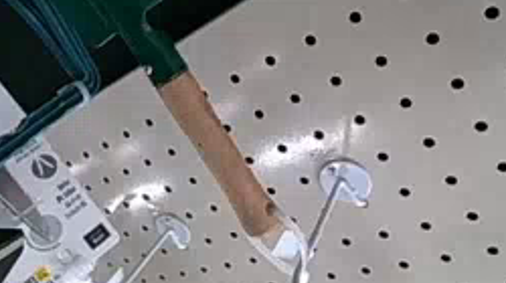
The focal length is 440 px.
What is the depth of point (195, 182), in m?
0.347
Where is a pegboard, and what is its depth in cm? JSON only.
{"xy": [442, 57], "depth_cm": 23.1}
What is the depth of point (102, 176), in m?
0.390
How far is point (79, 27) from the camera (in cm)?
21.2
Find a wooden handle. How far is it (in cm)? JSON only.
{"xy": [183, 96], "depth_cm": 19.6}
